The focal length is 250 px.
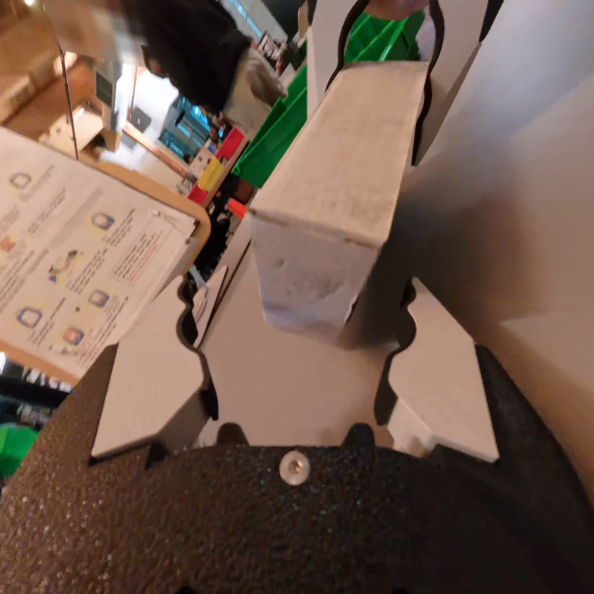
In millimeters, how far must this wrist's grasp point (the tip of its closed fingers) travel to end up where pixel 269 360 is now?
130

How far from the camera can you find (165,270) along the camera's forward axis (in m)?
0.408

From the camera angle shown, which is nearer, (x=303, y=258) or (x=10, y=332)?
(x=303, y=258)

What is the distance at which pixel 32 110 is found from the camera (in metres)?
4.035

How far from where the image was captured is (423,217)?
193 mm

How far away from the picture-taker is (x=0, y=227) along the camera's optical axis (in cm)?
38.9

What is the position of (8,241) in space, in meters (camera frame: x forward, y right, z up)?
(0.385, -0.446, 0.085)

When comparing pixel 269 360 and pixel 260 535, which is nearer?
pixel 260 535

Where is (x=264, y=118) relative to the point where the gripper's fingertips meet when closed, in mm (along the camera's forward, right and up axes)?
(1133, -170, 906)

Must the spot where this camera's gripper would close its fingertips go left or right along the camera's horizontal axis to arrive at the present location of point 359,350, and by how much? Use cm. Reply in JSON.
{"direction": "right", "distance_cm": 4.4}

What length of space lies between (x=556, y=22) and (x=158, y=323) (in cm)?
34.7

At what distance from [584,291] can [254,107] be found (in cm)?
151.2

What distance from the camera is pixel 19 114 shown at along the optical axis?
3935mm

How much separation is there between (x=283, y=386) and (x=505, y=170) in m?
0.222

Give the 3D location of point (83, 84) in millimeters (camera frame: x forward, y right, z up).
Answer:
(4517, -3878, 3850)

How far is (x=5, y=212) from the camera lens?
39.6 centimetres

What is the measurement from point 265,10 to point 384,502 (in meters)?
7.495

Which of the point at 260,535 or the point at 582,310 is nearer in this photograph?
the point at 260,535

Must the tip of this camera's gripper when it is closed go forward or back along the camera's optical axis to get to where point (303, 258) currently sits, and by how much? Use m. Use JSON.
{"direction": "back", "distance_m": 0.050}

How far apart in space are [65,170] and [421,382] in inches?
23.69

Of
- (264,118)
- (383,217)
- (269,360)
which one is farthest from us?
(264,118)

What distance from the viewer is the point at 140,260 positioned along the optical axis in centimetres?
40.7

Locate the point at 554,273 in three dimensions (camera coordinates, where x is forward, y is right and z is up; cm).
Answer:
(11.4, 11.8, 1.1)

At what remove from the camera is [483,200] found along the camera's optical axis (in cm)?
16.1

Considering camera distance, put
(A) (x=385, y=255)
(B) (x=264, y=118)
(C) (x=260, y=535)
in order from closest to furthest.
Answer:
(C) (x=260, y=535)
(A) (x=385, y=255)
(B) (x=264, y=118)

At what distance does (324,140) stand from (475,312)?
0.114 metres

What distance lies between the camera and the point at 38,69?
3.277 m
